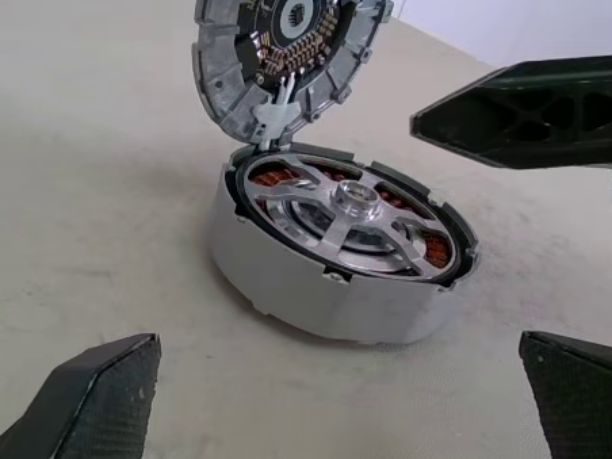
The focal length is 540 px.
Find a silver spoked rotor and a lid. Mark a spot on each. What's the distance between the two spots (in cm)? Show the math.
Silver spoked rotor: pixel (355, 218), depth ≈ 17.8 cm
Lid: pixel (283, 45), depth ≈ 17.7 cm
Gap in the image plane ≈ 6.3 cm
Depth gap = 17.8 − 17.7 = 0.1 cm
Straight-line distance = √(gap in the image plane² + depth gap²) = √(6.3² + 0.1²) = 6.3 cm
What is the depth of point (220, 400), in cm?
13.9
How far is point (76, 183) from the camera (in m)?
0.20
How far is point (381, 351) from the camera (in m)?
0.17
